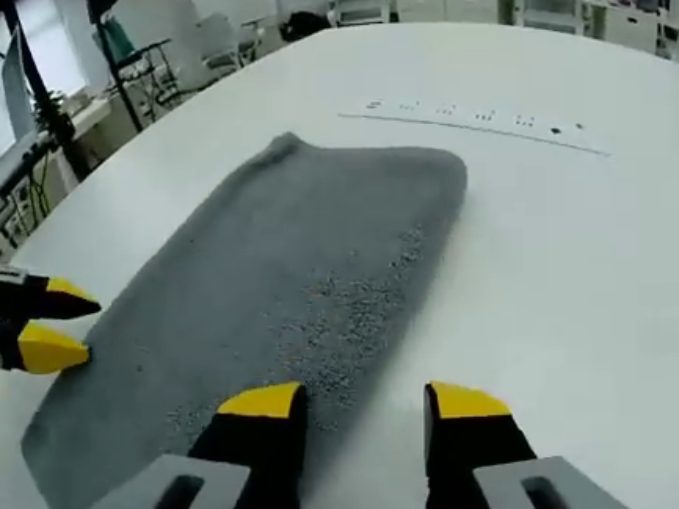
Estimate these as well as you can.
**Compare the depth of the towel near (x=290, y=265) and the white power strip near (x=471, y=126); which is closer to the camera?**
towel

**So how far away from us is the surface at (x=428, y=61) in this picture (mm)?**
444

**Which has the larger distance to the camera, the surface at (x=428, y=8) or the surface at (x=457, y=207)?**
surface at (x=428, y=8)

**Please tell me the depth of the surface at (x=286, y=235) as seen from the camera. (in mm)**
201

